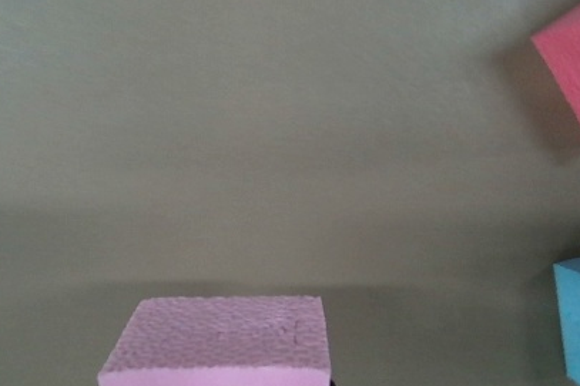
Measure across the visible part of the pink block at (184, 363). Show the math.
Actual size ~ 5.5 cm
Edges: (104, 363), (329, 363)
Apparent size = 329 - 104 = 225 px
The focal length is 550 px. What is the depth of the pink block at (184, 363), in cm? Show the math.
Distance from the camera = focal length * actual size / apparent size = 550 * 5.5 / 225 = 13.4 cm
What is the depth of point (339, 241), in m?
0.259
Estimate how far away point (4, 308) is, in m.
0.265
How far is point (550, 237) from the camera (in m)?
0.260
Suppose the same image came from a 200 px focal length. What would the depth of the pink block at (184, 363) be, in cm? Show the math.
Distance from the camera = focal length * actual size / apparent size = 200 * 5.5 / 225 = 4.9 cm
